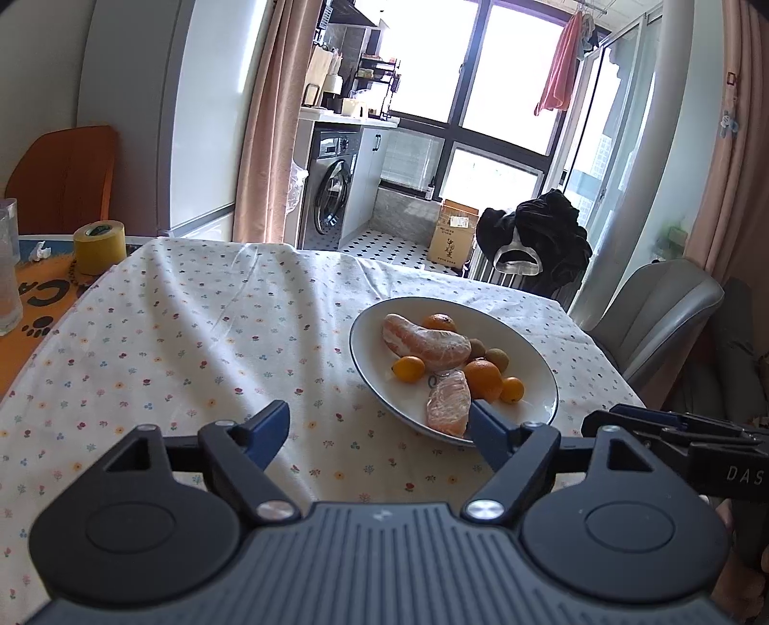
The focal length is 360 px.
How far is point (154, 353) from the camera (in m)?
0.28
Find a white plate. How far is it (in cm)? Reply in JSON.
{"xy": [539, 375], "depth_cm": 34.0}
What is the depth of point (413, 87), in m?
2.42
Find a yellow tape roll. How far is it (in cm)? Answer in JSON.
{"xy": [100, 246], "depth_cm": 35.2}
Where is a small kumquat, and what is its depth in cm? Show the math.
Position in the image: (409, 369)
Edges: (395, 376), (423, 362)
Size in the image = √((423 - 395)² + (376 - 362)²) = 31 px
Real size ≈ 2.9 cm
Distance from the camera = focal length × real size / size in the image = 360 × 2.9 / 31 = 33.7 cm
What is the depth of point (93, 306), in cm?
29.6
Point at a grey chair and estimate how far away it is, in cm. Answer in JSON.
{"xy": [659, 313], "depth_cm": 92.4}
